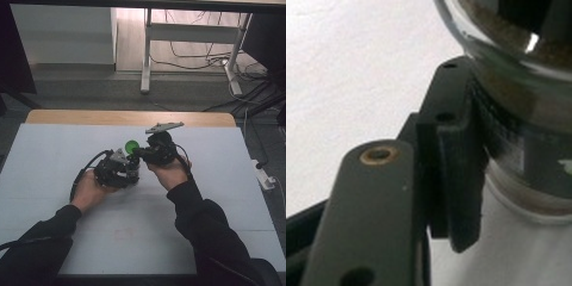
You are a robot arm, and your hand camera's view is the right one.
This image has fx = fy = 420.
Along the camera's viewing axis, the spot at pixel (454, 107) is 6.8 centimeters out.
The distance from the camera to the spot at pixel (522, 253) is 11.1 centimeters.
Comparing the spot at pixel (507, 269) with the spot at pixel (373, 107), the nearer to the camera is the spot at pixel (507, 269).
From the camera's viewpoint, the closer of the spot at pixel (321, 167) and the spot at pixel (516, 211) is the spot at pixel (516, 211).
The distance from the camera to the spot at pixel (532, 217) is 10.9 centimeters.
